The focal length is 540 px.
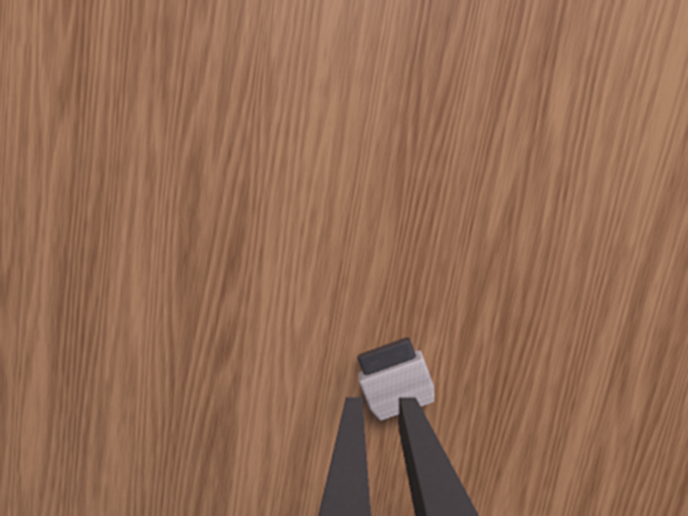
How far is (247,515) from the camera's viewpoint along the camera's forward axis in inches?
9.78

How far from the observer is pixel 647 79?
212mm

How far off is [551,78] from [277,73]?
0.353ft

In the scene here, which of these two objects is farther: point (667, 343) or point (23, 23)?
point (667, 343)

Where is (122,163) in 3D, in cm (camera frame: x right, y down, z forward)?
(-9.0, -3.8, 21.9)

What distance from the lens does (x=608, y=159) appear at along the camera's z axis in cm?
21.8

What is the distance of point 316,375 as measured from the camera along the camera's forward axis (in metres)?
0.24

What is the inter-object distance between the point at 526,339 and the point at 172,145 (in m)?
0.17

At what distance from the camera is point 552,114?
21.5cm

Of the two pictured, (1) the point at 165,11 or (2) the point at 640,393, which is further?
(2) the point at 640,393

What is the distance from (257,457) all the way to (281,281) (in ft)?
0.27

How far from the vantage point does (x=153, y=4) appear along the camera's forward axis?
20.8cm

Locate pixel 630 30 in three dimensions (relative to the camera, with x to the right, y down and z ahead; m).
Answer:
(0.111, -0.088, 0.209)

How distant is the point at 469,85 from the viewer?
213mm

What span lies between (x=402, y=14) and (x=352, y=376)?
0.490 feet

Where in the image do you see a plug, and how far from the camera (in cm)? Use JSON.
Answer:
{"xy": [394, 376], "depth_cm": 22.3}

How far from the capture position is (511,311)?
0.754ft
